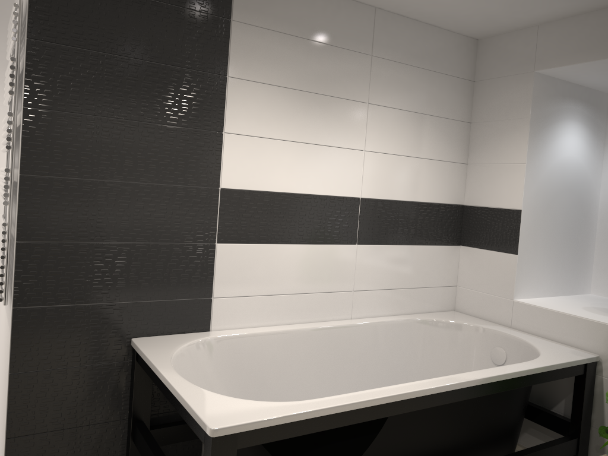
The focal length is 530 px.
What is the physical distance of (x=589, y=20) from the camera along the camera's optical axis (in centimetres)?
291

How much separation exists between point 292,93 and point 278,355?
1.40 meters

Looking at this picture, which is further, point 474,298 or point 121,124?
point 474,298

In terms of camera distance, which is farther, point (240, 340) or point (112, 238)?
point (240, 340)

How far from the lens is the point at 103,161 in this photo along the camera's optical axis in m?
2.35

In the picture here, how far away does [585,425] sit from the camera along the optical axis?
2757 millimetres

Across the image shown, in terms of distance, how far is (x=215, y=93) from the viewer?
2.61 m

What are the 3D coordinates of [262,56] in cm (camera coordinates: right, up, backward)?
(-22, 80, -272)

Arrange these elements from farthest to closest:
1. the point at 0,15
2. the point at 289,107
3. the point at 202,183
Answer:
the point at 0,15
the point at 289,107
the point at 202,183

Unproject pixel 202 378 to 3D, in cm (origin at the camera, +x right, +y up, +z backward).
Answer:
(-48, -79, -248)

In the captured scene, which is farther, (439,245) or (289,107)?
(439,245)

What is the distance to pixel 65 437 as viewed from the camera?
2.35 meters

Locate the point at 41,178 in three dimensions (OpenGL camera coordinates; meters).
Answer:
(-1.11, 0.14, -2.23)

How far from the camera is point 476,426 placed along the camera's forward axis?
2.45 metres

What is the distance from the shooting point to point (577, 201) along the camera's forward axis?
11.6ft

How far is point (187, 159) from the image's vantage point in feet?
8.38

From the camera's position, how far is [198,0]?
2525 mm

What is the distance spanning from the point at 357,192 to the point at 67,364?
176cm

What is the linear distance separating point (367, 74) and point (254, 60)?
2.43 ft

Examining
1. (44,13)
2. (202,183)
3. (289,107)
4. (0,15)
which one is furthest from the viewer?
(0,15)

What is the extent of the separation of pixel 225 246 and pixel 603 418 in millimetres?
2171

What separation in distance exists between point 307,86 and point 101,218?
128 cm

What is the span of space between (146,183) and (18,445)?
1.25 m
